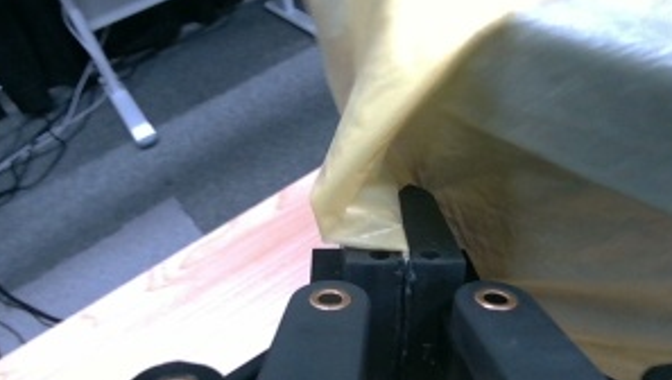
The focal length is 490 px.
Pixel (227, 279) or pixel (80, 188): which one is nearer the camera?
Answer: Pixel (227, 279), by the look of it.
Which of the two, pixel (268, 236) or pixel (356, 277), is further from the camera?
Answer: Pixel (268, 236), by depth.
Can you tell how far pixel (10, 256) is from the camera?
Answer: That's 135.0 cm.
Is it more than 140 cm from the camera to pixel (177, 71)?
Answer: Yes.
